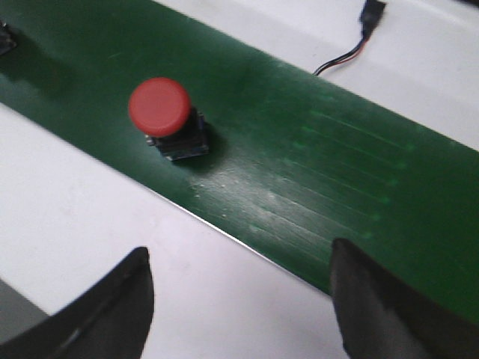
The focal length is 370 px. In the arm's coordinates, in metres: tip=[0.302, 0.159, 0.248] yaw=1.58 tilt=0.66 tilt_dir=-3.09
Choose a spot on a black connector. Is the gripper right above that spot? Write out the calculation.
Black connector: pixel (371, 14)
Where the gripper would land: (256, 280)
Gap right in the image ≈ 0.121 m
Gap up in the image ≈ 0.246 m
Image right, in the arm's axes = (cos(yaw), sin(yaw)) = (cos(1.58), sin(1.58)) = (-0.009, 1.000)
Image up, in the arm's axes = (-sin(yaw), cos(yaw)) = (-1.000, -0.009)
Move = gap right · image right + gap up · image up = 0.121 · (-0.009, 1.000) + 0.246 · (-1.000, -0.009) = (-0.247, 0.119) m
Goal = tip + move = (0.302, 0.159) + (-0.247, 0.119) = (0.055, 0.278) m
Distance to move = √((-0.247)² + 0.119²) = 0.274 m
Lined up (within 0.02 m)? 0.274 ≥ 0.02, so no
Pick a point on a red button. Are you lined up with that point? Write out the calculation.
Red button: pixel (160, 104)
Where the gripper would land: (256, 280)
Gap right in the image ≈ -0.052 m
Gap up in the image ≈ 0.101 m
Image right, in the arm's axes = (cos(yaw), sin(yaw)) = (cos(1.58), sin(1.58)) = (-0.009, 1.000)
Image up, in the arm's axes = (-sin(yaw), cos(yaw)) = (-1.000, -0.009)
Move = gap right · image right + gap up · image up = -0.052 · (-0.009, 1.000) + 0.101 · (-1.000, -0.009) = (-0.101, -0.053) m
Goal = tip + move = (0.302, 0.159) + (-0.101, -0.053) = (0.201, 0.106) m
Distance to move = √((-0.101)² + (-0.053)²) = 0.114 m
Lined up (within 0.02 m)? 0.114 ≥ 0.02, so no
